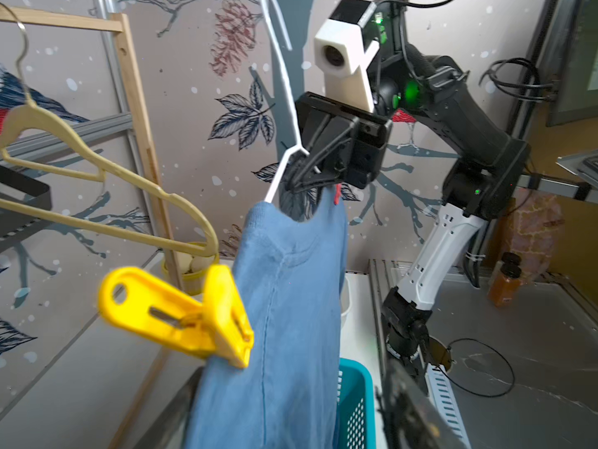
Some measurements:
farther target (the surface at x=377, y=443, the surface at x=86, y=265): the surface at x=86, y=265
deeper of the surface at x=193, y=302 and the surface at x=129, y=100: the surface at x=129, y=100
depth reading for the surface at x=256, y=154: 814 millimeters
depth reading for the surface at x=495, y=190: 448 millimeters
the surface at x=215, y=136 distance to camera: 807 millimeters
